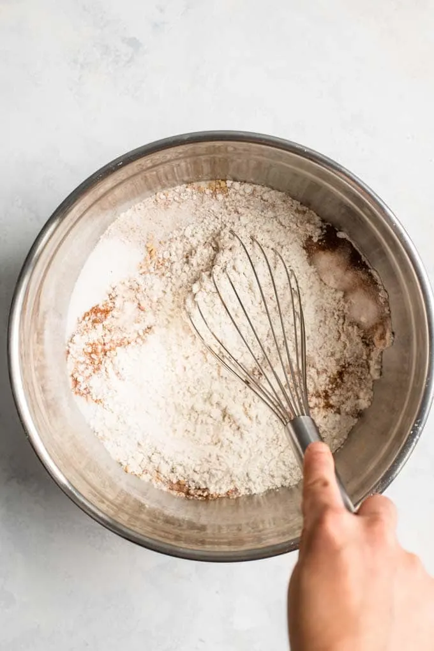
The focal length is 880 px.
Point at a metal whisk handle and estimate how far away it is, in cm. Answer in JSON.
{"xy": [301, 442], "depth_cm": 44.7}
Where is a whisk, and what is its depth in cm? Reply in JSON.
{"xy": [259, 348], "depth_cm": 53.7}
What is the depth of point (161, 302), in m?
0.538
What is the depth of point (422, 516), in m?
0.545
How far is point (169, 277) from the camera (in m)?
0.539
